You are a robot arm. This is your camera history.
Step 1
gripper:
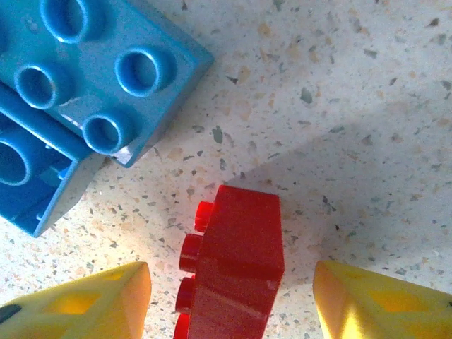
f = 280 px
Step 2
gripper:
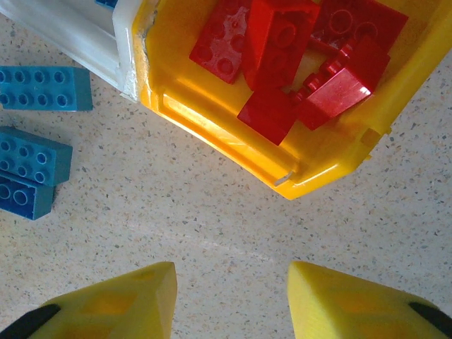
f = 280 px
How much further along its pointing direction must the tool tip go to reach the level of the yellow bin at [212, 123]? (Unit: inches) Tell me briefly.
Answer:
Still 3.7 inches.
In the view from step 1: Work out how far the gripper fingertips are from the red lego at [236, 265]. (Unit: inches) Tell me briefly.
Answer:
Looks like 1.4 inches.
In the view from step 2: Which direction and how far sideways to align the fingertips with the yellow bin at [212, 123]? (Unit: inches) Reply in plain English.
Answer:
0.4 inches left to line up with the yellow bin at [212, 123].
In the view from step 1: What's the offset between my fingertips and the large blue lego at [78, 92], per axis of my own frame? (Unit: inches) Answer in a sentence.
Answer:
You'd move 1.3 inches left, 2.4 inches up and 0.3 inches back.
